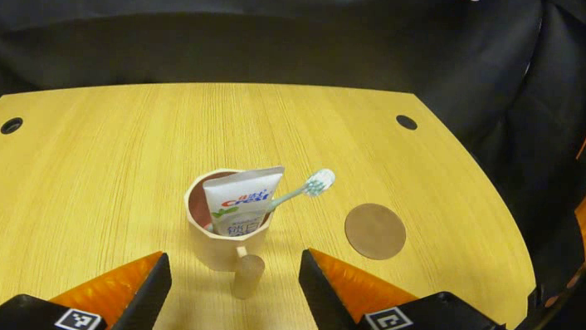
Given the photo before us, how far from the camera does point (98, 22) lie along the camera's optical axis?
0.312m

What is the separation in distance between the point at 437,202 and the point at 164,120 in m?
0.453

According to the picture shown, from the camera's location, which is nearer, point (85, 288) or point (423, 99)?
point (85, 288)

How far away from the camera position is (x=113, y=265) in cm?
20.2

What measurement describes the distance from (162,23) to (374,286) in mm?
501

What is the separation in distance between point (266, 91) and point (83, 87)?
0.388 meters

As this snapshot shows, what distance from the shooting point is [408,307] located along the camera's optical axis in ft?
0.263

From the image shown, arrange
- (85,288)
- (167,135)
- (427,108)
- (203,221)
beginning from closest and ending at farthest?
(85,288) → (203,221) → (167,135) → (427,108)

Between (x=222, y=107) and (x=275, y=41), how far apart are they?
0.181m

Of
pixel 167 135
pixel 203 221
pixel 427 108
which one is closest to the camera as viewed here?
pixel 203 221

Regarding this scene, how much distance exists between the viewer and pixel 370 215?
12.64 inches

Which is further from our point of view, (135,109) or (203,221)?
(135,109)

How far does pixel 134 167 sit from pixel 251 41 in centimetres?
33.0

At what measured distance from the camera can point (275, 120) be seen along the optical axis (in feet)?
1.409

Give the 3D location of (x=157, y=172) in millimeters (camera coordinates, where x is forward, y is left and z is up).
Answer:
(302, 169, -13)

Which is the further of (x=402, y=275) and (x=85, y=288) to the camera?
(x=402, y=275)

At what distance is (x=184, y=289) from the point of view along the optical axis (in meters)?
0.211

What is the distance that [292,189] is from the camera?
0.331 metres

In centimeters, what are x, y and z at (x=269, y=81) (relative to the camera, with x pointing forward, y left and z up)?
(51.9, 4.4, 19.3)

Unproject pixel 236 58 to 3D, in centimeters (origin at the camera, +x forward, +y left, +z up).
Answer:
(46.1, 10.2, 23.1)

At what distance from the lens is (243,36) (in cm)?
42.9

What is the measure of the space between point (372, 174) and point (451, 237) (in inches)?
6.56

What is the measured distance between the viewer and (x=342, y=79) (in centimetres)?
55.7
